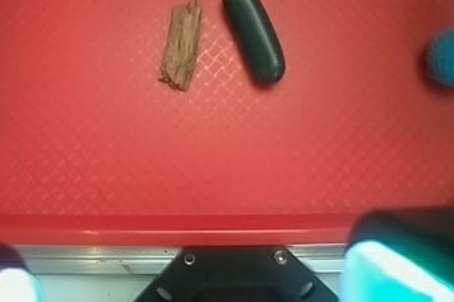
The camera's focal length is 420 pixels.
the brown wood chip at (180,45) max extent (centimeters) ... 6.2
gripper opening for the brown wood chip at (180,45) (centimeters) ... 2.1
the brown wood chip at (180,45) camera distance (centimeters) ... 27.8
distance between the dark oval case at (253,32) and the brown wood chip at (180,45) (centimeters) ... 4.8
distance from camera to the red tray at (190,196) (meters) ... 0.284
